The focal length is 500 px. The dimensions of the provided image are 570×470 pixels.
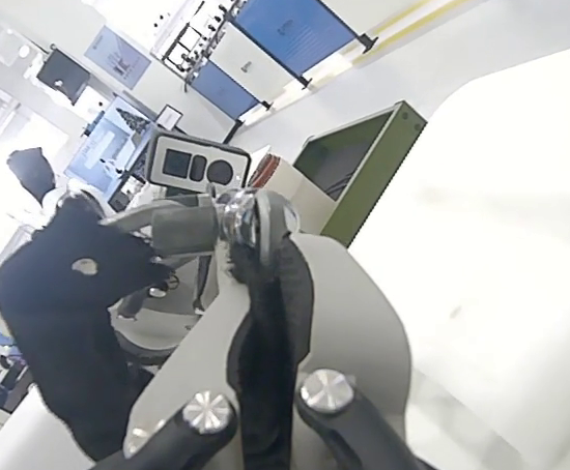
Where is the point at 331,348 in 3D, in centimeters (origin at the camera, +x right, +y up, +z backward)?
(0.9, -2.2, -9.6)

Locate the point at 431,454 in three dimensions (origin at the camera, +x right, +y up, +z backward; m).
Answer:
(0.099, -0.148, -0.323)

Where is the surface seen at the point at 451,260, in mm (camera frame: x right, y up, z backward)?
(134, -21, -404)

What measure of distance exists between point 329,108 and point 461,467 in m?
4.07

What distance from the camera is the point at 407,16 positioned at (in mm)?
3784

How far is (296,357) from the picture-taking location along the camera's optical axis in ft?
0.33

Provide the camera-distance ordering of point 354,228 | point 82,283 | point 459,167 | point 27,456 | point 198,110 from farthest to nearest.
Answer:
point 198,110
point 354,228
point 459,167
point 27,456
point 82,283

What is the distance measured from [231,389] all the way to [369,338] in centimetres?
2.9

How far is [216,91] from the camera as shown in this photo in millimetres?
6060

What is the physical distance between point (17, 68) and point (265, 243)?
7143 mm

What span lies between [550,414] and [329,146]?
832 mm

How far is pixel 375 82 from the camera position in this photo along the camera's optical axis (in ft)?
11.89

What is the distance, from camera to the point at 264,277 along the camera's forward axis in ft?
0.39

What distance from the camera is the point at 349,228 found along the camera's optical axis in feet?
2.35

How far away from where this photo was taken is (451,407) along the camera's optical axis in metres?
0.33

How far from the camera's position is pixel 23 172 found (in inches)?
92.80

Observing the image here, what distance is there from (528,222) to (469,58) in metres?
2.54

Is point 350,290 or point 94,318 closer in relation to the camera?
point 350,290

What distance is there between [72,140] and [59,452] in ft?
21.01

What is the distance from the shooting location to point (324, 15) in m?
4.21

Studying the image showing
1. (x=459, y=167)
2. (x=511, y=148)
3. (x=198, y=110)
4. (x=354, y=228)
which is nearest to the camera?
(x=511, y=148)

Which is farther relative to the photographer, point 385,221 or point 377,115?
point 377,115

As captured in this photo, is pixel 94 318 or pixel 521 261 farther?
pixel 521 261
